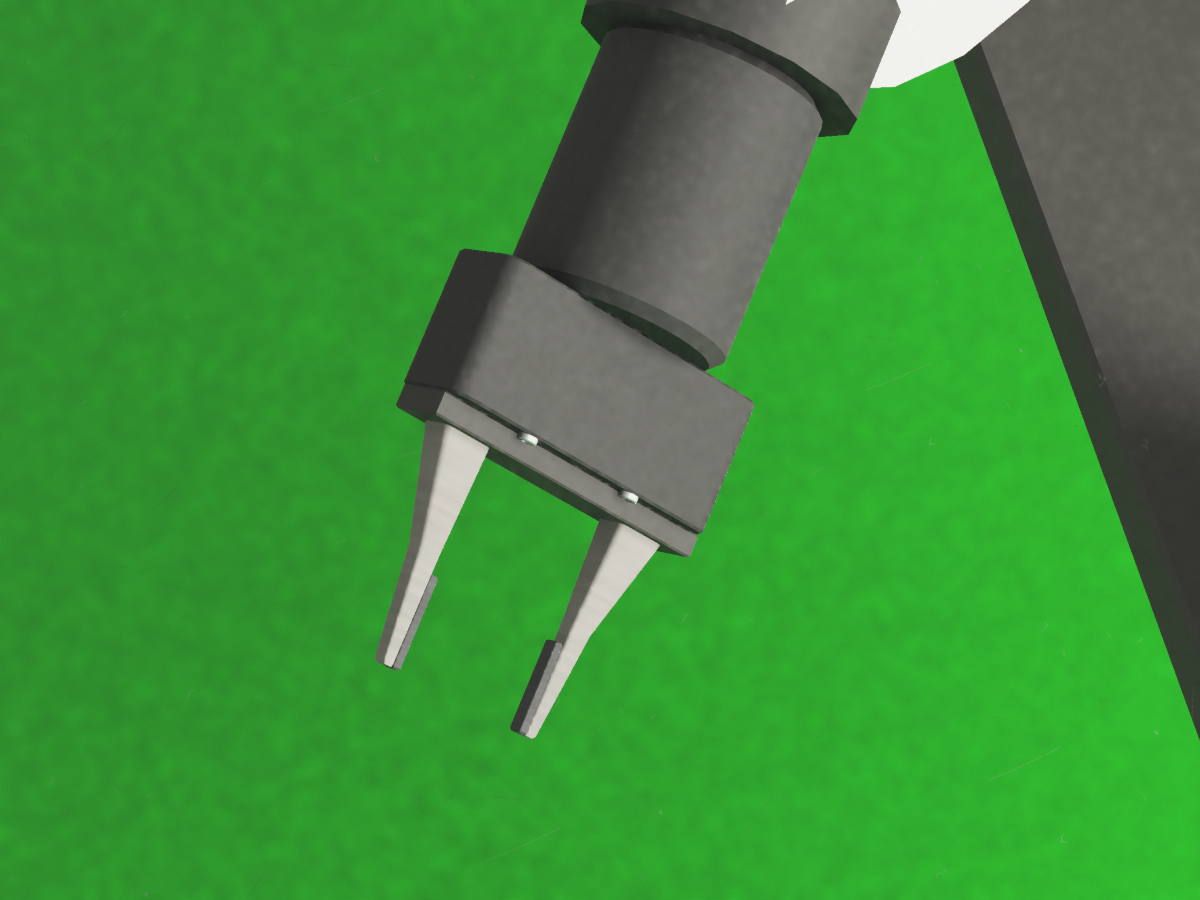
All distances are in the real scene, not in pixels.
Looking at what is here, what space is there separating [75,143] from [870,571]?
61.7 cm

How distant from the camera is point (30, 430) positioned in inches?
97.26

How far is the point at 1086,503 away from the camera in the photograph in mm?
2455

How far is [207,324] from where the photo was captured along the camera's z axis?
252.8 centimetres

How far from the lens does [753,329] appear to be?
8.321ft

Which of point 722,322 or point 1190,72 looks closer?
point 722,322

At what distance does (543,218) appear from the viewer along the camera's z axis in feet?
3.02

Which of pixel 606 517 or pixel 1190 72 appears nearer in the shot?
pixel 606 517

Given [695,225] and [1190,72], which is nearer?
[695,225]

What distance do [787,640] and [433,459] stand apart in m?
1.50

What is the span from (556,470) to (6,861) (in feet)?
4.64

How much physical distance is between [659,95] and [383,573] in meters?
1.51

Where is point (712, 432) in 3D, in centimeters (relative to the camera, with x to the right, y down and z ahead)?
(2.7, -0.4, 93.9)

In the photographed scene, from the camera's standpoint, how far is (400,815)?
229.9 centimetres

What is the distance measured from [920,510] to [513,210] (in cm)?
35.2

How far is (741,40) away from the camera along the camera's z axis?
911 mm

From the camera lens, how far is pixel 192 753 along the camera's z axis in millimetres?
2322

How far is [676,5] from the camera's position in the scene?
911 millimetres

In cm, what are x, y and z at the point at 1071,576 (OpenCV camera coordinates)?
(28.8, 7.7, 241.9)

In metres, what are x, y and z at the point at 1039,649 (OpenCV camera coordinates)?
(0.264, 0.120, 2.384)

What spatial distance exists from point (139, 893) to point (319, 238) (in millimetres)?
508
